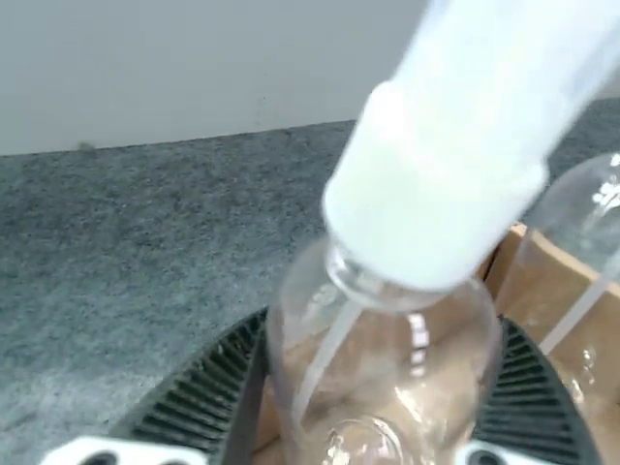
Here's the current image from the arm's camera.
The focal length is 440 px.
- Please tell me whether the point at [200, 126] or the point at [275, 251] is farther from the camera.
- the point at [200, 126]
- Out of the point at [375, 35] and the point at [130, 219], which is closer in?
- the point at [130, 219]
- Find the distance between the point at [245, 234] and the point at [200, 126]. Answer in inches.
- 4.0 in
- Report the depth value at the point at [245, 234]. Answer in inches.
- 8.5 in
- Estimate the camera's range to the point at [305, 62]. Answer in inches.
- 10.4 in
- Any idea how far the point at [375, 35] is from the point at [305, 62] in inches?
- 1.8 in
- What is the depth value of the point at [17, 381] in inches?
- 6.3 in
